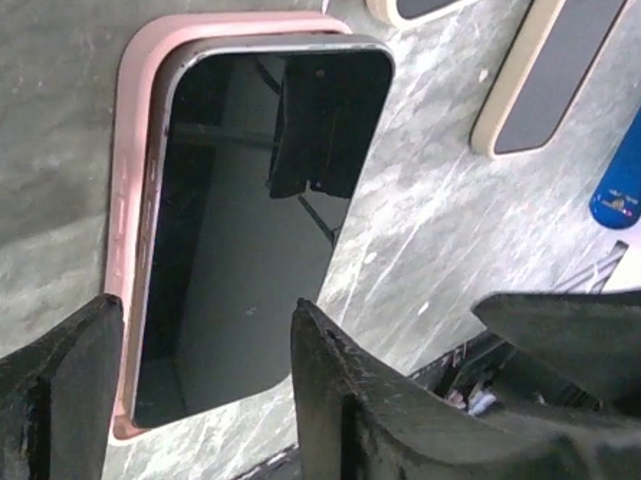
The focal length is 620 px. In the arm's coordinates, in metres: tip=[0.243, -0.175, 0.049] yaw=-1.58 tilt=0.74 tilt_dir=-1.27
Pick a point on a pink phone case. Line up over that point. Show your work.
Pink phone case: pixel (171, 30)
Where the gripper would land: (137, 247)
Gap right in the image ≈ 0.018 m
Gap up in the image ≈ 0.054 m
Image right, in the arm's axes = (cos(yaw), sin(yaw)) = (cos(-1.58), sin(-1.58)) = (-0.009, -1.000)
Image up, in the arm's axes = (-sin(yaw), cos(yaw)) = (1.000, -0.009)
Move = gap right × image right + gap up × image up = 0.018 × (-0.009, -1.000) + 0.054 × (1.000, -0.009) = (0.054, -0.018) m
Target = tip + move = (0.243, -0.175) + (0.054, -0.018) = (0.297, -0.193) m
Distance to move = √(0.054² + (-0.018)²) = 0.057 m
Already lined up (within 0.02 m)? 0.057 ≥ 0.02, so no
